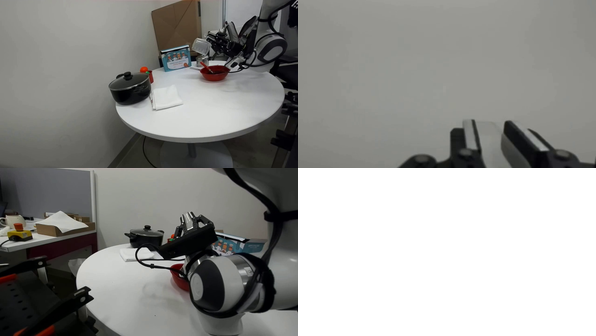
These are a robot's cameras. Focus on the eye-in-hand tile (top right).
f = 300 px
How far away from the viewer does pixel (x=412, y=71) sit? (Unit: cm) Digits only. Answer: 97.9
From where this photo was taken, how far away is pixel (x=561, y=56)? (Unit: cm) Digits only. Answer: 107.7
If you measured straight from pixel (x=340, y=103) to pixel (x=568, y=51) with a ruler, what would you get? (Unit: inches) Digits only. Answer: 31.7
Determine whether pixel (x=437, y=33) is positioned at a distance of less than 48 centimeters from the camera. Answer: no
